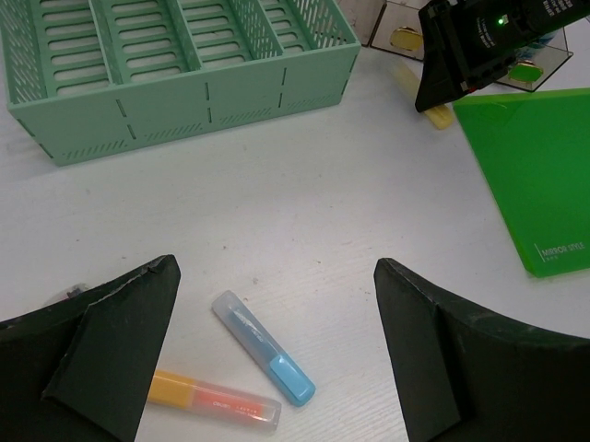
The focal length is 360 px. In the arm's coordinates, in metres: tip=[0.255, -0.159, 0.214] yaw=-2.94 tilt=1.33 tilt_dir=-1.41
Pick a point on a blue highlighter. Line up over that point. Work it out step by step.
Blue highlighter: at (263, 347)
Where the gripper would land: (250, 334)
Gap right in the image ≈ 0.011 m
Gap up in the image ≈ -0.011 m
Image right, in the arm's axes = (cos(yaw), sin(yaw)) = (cos(-2.94), sin(-2.94)) = (-0.980, -0.200)
Image up, in the arm's axes = (-sin(yaw), cos(yaw)) = (0.200, -0.980)
Move = gap right · image right + gap up · image up = 0.011 · (-0.980, -0.200) + (-0.011) · (0.200, -0.980) = (-0.013, 0.009) m
New position = tip + move = (0.255, -0.159) + (-0.013, 0.009) = (0.242, -0.150) m
Length of the move = √((-0.013)² + 0.009²) = 0.016 m
Lined up already (within 0.02 m)? 0.016 < 0.02, so yes
